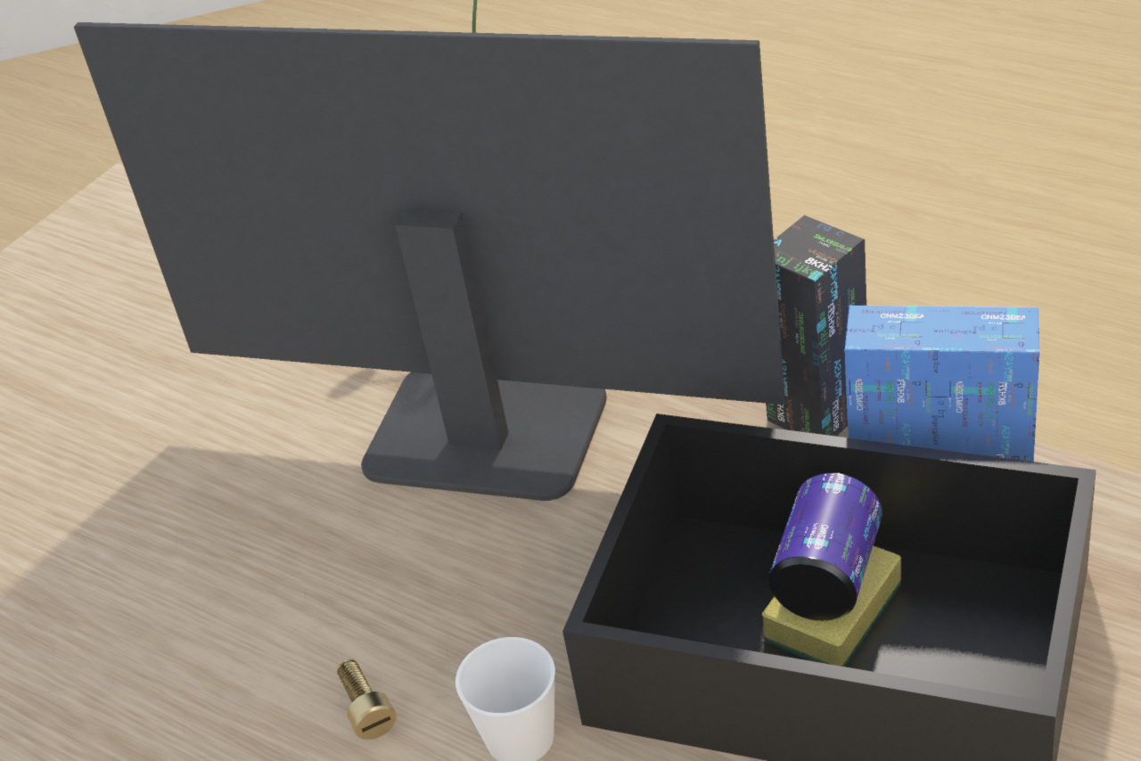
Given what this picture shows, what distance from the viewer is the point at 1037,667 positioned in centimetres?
144.0

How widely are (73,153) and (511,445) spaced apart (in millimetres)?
2077

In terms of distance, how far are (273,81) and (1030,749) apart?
0.835 metres

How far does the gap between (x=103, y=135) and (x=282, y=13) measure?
0.527 m

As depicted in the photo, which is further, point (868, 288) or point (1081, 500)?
point (868, 288)

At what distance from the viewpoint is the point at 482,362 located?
1.645m

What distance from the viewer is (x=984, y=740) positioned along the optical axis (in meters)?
1.304

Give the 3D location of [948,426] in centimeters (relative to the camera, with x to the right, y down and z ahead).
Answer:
(33.1, 4.0, 152.7)

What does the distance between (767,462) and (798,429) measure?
152 mm

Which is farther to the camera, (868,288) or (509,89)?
(868,288)

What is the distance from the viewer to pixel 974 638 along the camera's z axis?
147.1 centimetres

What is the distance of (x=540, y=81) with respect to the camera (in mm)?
1443

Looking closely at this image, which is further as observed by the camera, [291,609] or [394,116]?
[291,609]

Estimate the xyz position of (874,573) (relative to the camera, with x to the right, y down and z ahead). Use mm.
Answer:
(260, 165, 1493)

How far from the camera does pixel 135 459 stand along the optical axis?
70.67 inches

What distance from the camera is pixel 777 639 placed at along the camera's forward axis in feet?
4.868

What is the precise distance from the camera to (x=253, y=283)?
1.696 meters
